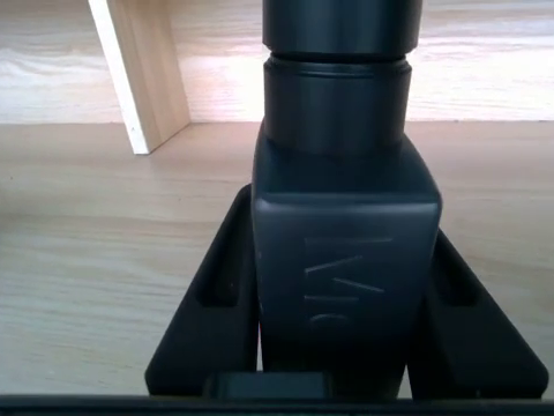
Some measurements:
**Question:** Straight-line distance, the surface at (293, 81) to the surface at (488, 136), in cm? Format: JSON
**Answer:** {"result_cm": 33.9}

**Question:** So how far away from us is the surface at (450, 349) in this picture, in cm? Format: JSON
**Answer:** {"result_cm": 6.8}

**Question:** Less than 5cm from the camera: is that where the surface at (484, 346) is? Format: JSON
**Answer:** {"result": false}

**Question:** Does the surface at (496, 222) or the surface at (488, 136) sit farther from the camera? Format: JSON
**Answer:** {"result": "surface at (488, 136)"}

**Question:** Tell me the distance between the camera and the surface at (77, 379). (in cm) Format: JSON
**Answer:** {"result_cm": 16.9}

